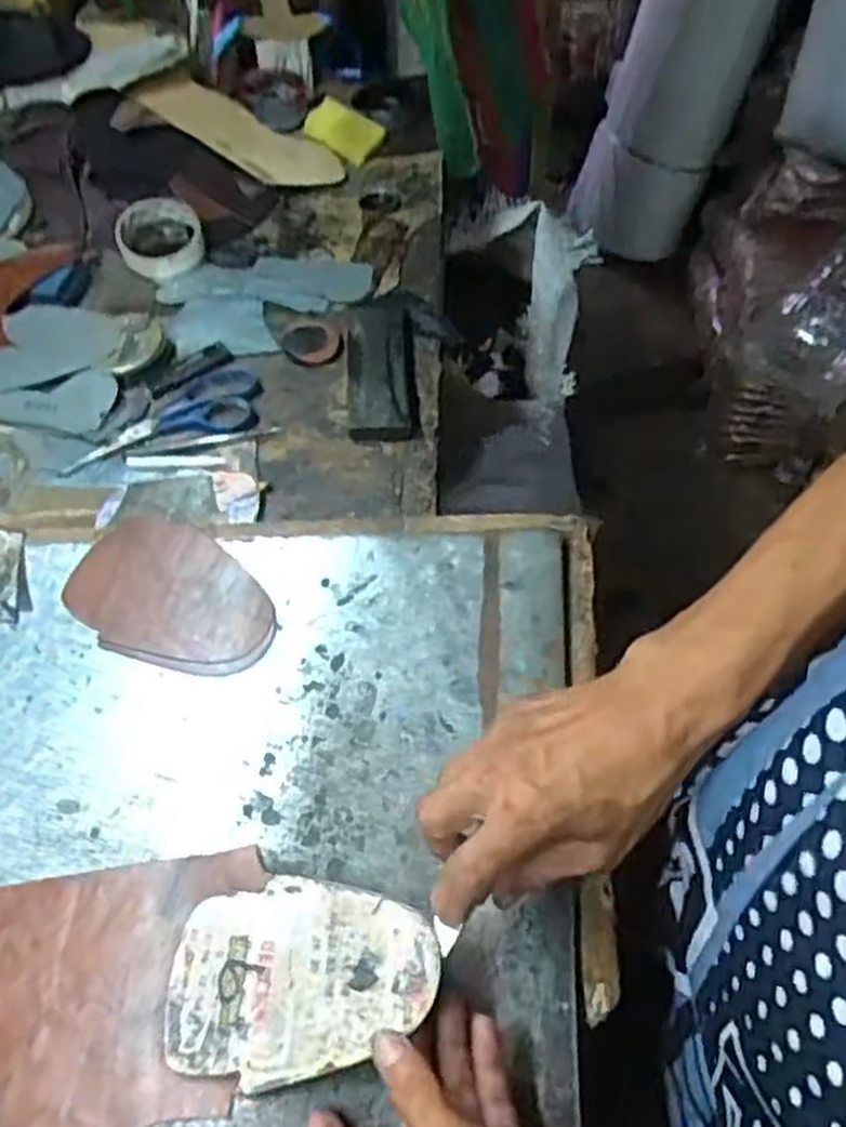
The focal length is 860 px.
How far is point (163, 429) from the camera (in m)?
0.727
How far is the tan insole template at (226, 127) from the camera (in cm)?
95.7
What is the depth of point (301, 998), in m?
0.433
